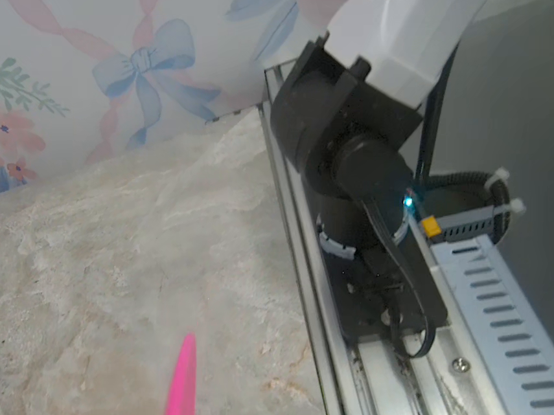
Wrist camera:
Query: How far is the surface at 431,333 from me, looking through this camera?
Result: The surface at 431,333 is at a depth of 12.0 inches.
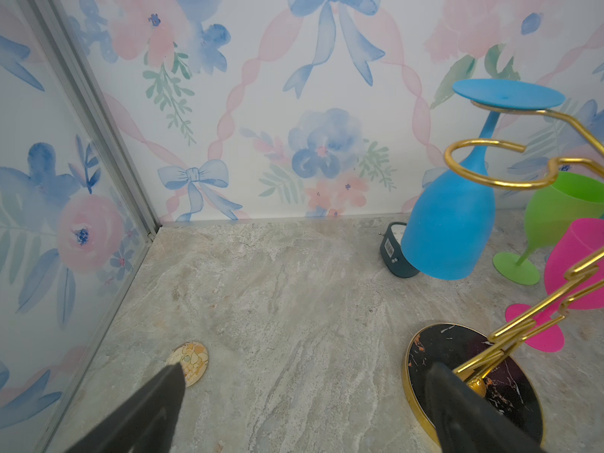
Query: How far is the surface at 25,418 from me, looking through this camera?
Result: The surface at 25,418 is at a depth of 12.3 inches.
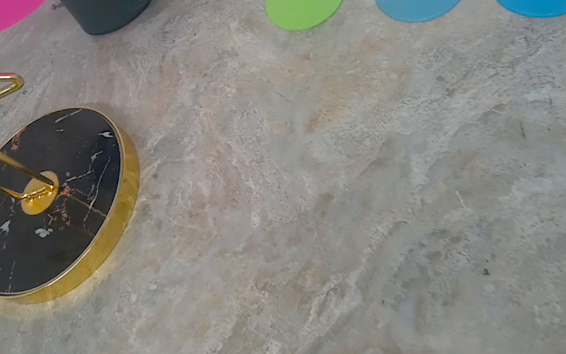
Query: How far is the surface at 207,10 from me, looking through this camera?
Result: The surface at 207,10 is at a depth of 17.1 inches.
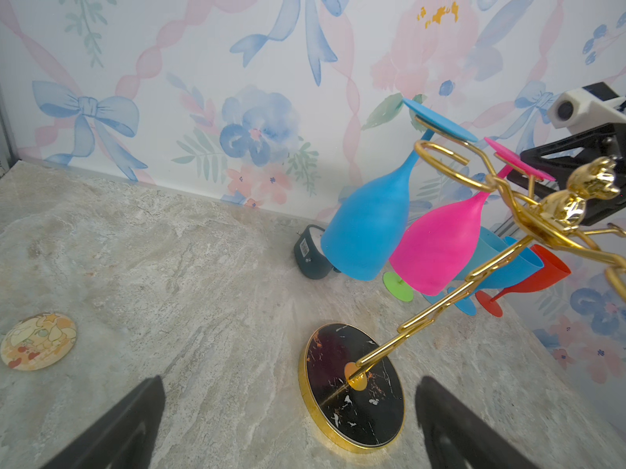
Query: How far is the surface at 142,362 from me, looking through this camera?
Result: The surface at 142,362 is at a depth of 10.9 inches.
